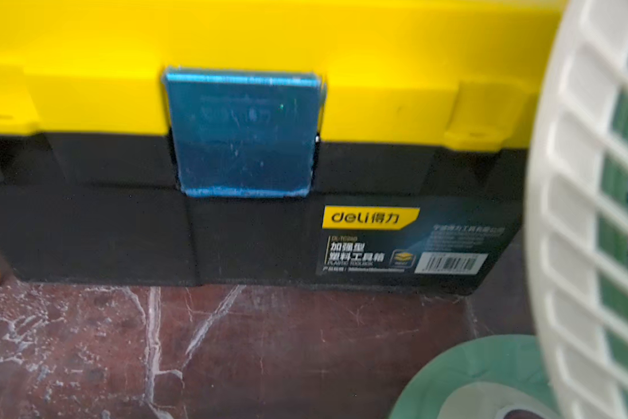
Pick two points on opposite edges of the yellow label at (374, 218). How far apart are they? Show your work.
Physical size ≈ 5.4 cm
Opposite edges: (323, 217), (416, 219)
Size in pixels = sqrt((416 - 323)^2 + (219 - 217)^2) = 93 px
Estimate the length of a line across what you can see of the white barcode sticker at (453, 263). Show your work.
Physical size ≈ 4.2 cm
Opposite edges: (418, 262), (482, 264)
Size in pixels = sqrt((482 - 418)^2 + (264 - 262)^2) = 64 px
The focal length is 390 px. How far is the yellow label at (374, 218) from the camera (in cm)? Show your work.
Distance from the camera = focal length * physical size / size in pixels = 390 * 5.4 / 93 = 22.6 cm
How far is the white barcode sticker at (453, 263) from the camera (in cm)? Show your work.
Distance from the camera = focal length * physical size / size in pixels = 390 * 4.2 / 64 = 25.6 cm
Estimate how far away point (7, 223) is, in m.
0.22
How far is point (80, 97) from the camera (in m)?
0.16
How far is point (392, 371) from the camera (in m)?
0.24
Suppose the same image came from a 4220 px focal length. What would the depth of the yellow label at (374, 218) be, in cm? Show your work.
Distance from the camera = focal length * physical size / size in pixels = 4220 * 5.4 / 93 = 245.0 cm
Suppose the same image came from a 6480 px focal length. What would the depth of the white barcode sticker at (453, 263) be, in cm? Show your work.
Distance from the camera = focal length * physical size / size in pixels = 6480 * 4.2 / 64 = 425.2 cm
